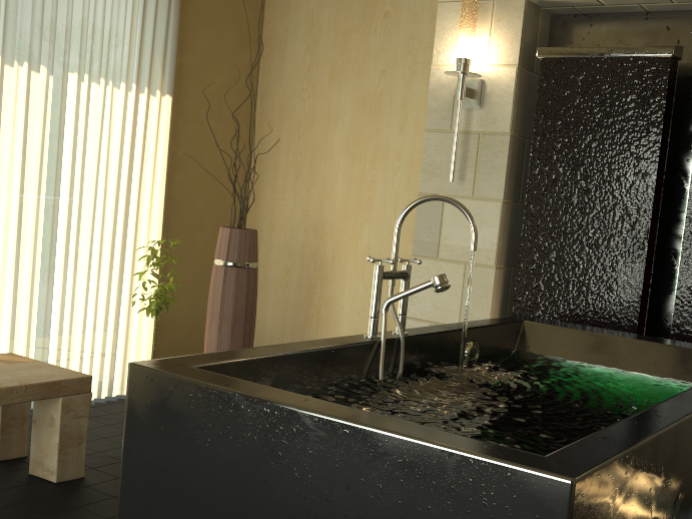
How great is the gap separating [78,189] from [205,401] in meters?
2.79

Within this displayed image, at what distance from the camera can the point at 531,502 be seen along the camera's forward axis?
1459 millimetres

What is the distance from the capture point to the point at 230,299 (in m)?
4.30

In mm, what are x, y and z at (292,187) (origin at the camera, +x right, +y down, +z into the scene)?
(-309, -418, 5240)

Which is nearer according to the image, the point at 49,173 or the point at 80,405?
the point at 80,405

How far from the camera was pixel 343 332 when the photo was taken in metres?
5.02

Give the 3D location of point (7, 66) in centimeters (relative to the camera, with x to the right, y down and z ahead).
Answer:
(-149, -85, 402)

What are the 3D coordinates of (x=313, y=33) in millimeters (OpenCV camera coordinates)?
(-182, -1294, 5149)

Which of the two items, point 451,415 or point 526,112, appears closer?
point 451,415

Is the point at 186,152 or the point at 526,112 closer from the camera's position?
the point at 526,112

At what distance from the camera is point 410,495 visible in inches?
62.8

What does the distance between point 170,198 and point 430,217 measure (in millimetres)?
1508

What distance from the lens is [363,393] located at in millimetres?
2467

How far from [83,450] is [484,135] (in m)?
2.23

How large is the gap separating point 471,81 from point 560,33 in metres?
0.51

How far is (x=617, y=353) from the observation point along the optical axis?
3314 millimetres

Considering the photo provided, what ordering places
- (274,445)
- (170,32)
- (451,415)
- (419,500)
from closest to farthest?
(419,500) < (274,445) < (451,415) < (170,32)

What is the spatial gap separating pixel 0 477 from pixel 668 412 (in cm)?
251

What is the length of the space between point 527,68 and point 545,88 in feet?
0.64

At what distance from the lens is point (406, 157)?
4786 millimetres

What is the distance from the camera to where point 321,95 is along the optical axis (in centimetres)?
512

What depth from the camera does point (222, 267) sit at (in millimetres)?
4311

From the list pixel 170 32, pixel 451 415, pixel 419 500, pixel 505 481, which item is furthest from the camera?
pixel 170 32
